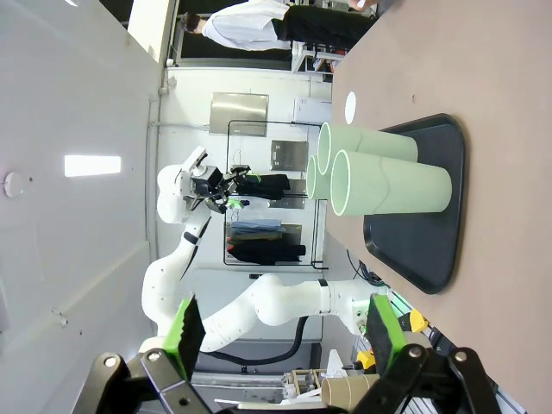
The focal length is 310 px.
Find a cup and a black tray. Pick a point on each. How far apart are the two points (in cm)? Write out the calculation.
Cup: pixel (336, 137), depth: about 47.4 cm
Black tray: pixel (417, 245), depth: about 48.3 cm
Gap in the image plane: about 22.0 cm
Depth gap = 48.3 - 47.4 = 0.9 cm
Total distance = sqrt(gap in the image plane^2 + depth gap^2) = sqrt(22.0^2 + 0.9^2) = 22.0 cm
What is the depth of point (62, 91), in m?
1.879
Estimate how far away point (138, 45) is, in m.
3.073
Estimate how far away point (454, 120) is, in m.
0.363
